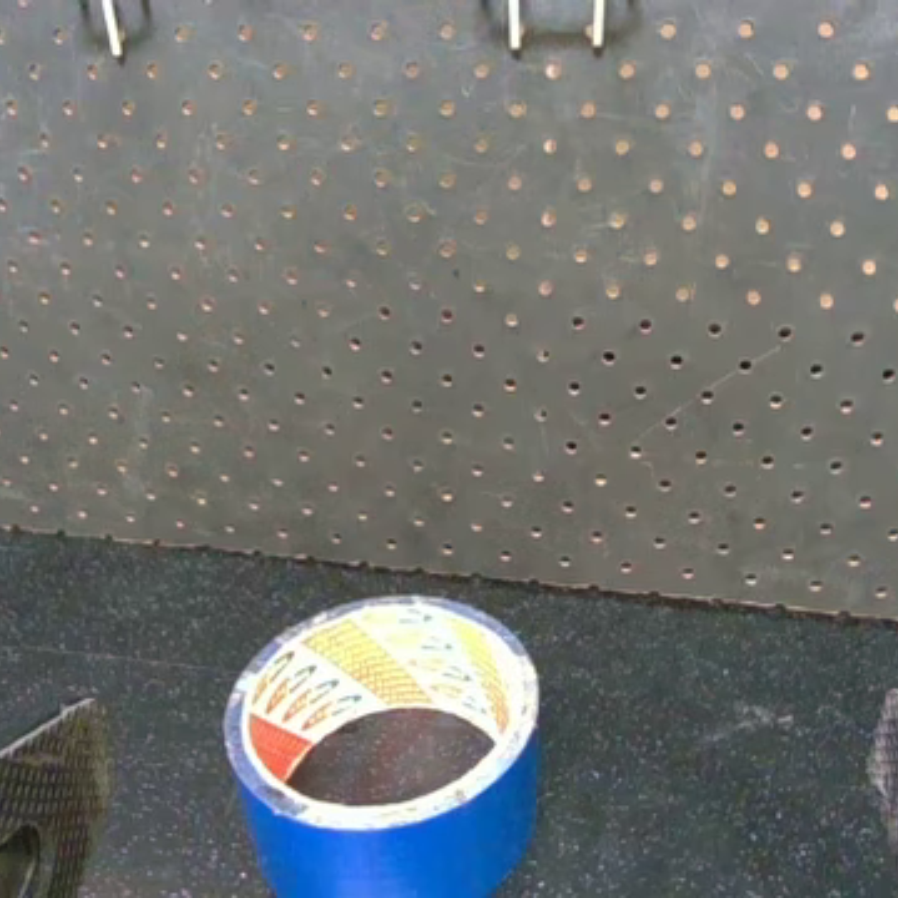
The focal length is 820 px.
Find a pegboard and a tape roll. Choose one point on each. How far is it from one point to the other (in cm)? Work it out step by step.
Pegboard: at (764, 308), depth ≈ 29.6 cm
Tape roll: at (382, 747), depth ≈ 28.6 cm
Gap in the image plane ≈ 20.7 cm
Depth gap = 29.6 - 28.6 = 1.0 cm
Total distance = √(gap in the image plane² + depth gap²) = √(20.7² + 1.0²) = 20.7 cm
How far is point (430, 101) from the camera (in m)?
0.292
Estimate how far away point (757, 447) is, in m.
0.315
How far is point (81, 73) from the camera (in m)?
0.314
